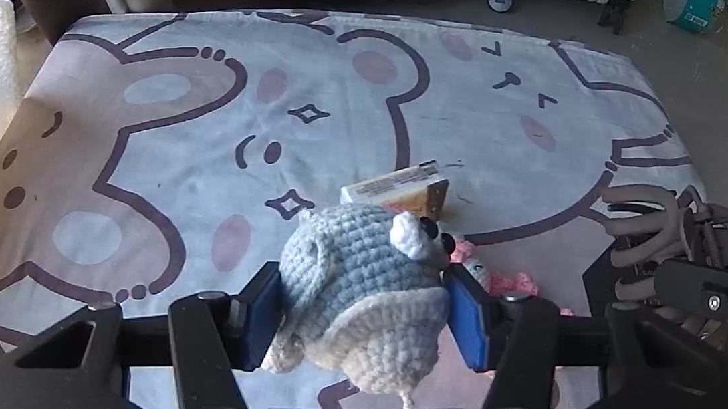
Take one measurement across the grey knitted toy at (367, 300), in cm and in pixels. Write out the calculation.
Actual span ≈ 4.6 cm
Edge pixels: (281, 280), (446, 320)
Span in the image = √((446 − 281)² + (320 − 280)²) = 170 px
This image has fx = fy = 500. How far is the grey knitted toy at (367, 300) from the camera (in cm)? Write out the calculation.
Distance from the camera = focal length × actual span ÷ span in the image = 500 × 4.6 ÷ 170 = 13.5 cm
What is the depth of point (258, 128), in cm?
43.7
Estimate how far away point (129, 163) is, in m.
0.399
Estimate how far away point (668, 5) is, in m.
1.030
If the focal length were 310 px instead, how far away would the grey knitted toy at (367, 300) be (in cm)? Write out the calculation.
Distance from the camera = focal length × actual span ÷ span in the image = 310 × 4.6 ÷ 170 = 8.4 cm
